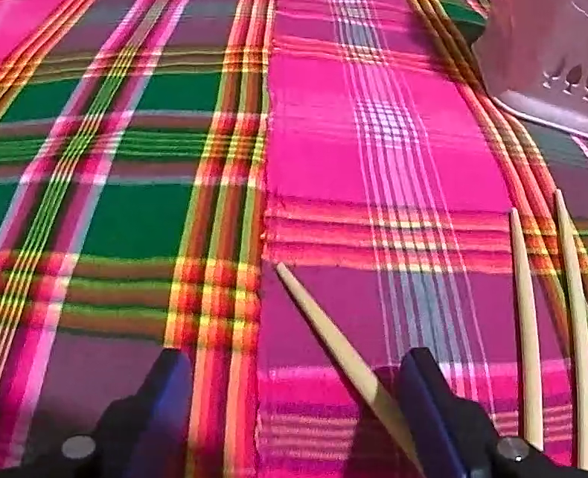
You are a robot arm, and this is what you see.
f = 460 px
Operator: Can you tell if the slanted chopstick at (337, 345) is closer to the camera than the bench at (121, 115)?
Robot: yes
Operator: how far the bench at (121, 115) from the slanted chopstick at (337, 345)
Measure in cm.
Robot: approximately 14.2 centimetres
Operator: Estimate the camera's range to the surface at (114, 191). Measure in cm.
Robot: approximately 16.5 centimetres
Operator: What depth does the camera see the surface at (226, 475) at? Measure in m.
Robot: approximately 0.106 metres
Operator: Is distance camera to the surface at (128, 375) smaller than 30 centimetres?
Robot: yes
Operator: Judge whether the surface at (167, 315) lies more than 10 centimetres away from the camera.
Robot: yes
